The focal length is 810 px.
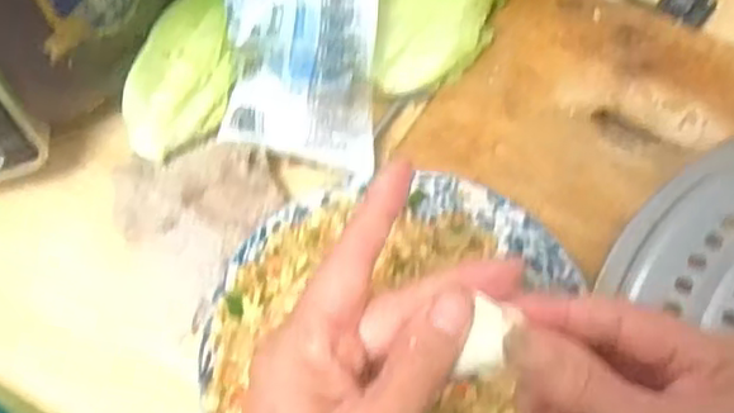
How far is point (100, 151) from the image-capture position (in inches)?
21.39

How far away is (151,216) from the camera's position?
1.643 feet

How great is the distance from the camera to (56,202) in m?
0.533

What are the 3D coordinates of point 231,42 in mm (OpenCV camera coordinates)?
(-89, -107, 524)

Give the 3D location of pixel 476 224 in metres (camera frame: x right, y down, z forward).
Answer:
(0.062, 0.010, 0.460)

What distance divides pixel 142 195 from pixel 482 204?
0.691 ft

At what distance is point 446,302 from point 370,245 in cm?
3.3

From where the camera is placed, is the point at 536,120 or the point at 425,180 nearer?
the point at 425,180

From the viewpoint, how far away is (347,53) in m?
0.497

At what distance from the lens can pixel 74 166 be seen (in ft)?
1.780

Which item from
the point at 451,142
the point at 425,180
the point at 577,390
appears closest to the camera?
the point at 577,390

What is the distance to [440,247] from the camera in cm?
45.9

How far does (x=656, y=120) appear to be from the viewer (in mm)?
518

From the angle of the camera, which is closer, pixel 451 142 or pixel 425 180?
pixel 425 180

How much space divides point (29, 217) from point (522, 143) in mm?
324

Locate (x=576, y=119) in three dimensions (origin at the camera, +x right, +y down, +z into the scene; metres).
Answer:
(0.136, -0.057, 0.523)

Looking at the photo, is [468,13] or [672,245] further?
[468,13]

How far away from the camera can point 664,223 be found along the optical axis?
0.477 meters

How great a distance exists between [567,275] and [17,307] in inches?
13.31

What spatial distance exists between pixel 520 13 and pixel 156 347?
0.325 m

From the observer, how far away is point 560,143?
0.515m

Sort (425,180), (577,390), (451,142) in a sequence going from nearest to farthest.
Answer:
(577,390), (425,180), (451,142)

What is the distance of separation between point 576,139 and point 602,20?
0.325 feet
